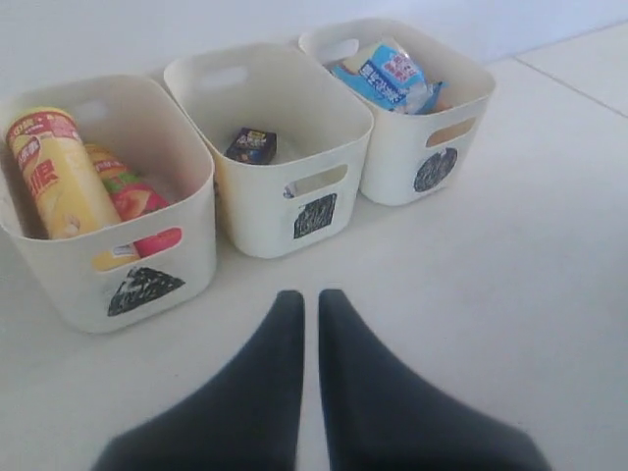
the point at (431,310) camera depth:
0.511 m.
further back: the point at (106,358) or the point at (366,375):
The point at (106,358).
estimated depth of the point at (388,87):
0.619 m.
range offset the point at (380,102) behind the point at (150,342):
0.145 m.
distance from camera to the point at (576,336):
0.493 m.
